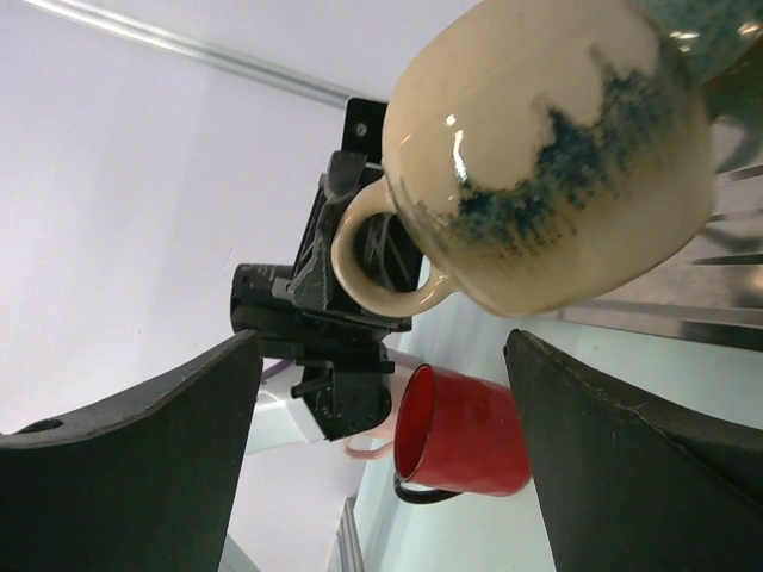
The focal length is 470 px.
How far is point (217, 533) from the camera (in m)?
0.11
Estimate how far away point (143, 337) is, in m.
0.83
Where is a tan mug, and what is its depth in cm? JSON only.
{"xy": [546, 151], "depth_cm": 12.1}
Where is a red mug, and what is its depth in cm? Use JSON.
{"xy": [459, 440], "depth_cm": 31.6}
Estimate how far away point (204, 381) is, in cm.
10.4
